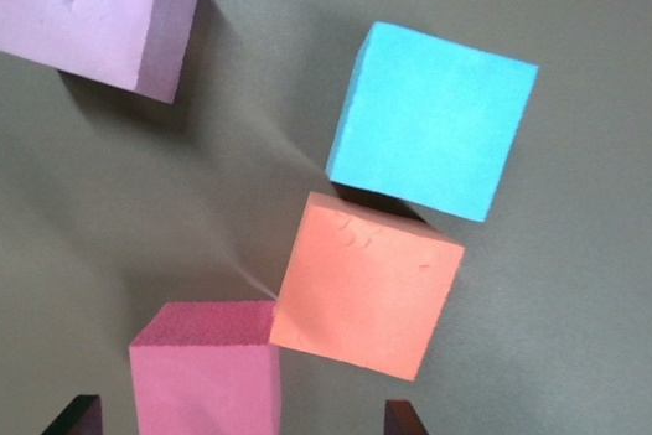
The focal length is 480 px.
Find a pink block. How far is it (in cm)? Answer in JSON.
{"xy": [202, 361], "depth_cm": 19.9}
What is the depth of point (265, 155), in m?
0.240
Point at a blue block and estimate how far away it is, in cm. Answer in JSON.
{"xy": [434, 107], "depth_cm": 17.4}
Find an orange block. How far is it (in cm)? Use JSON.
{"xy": [371, 274], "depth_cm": 18.8}
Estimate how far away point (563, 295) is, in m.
0.244
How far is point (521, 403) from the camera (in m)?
0.257
